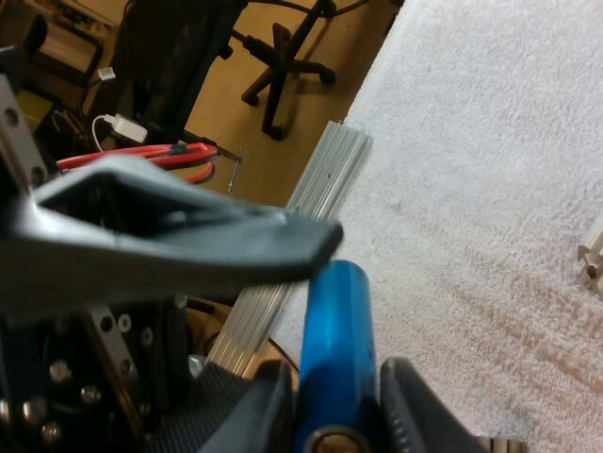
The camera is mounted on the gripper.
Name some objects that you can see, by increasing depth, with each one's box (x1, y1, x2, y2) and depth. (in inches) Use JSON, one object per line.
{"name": "white towel", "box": [339, 0, 603, 453], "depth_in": 19.7}
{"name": "white power adapter", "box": [91, 114, 148, 151], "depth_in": 39.8}
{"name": "black office chair", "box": [233, 0, 368, 141], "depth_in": 89.0}

